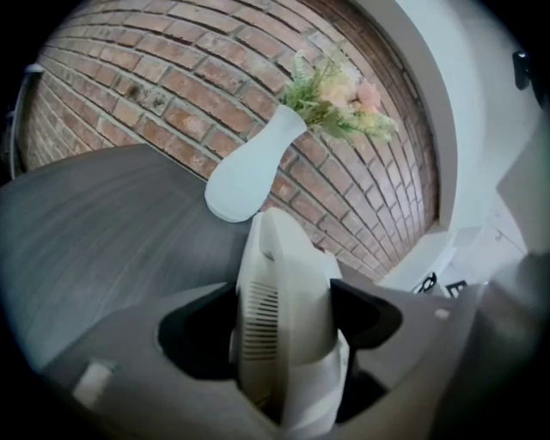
In the depth comparison of the spot at [332, 108] and the spot at [199, 128], the closer one is the spot at [332, 108].
The estimated depth of the spot at [168, 137] from the camera is two hundred eight millimetres.
The distance from the camera to the spot at [327, 179] is three hundred thirty-two millimetres.
From the spot at [306, 295] to the spot at [168, 137] it is three hundred seventy-four millimetres.
The range from the camera to the spot at [174, 150] is two hundred twenty-five millimetres.
The spot at [306, 295] has a depth from the camera of sixty-seven millimetres.
